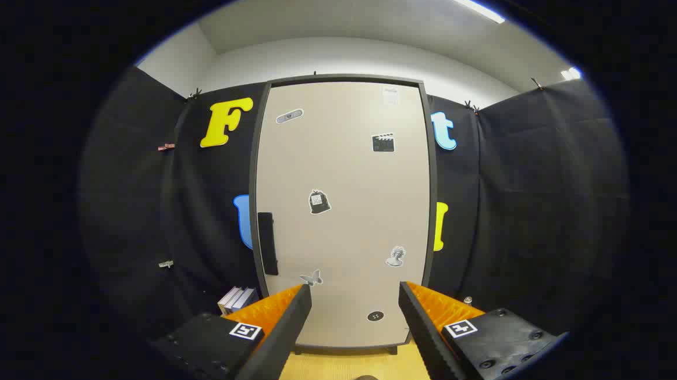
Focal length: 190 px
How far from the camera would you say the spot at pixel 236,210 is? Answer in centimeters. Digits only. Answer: 80.8
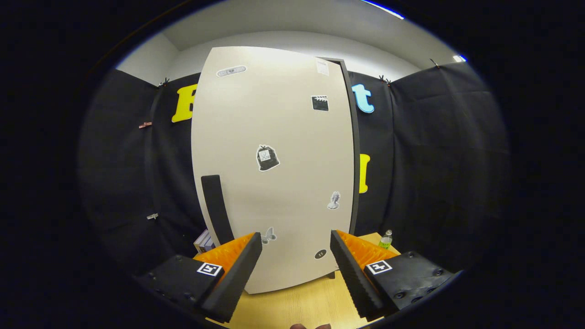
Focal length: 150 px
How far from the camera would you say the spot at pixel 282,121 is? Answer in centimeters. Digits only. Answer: 27.2
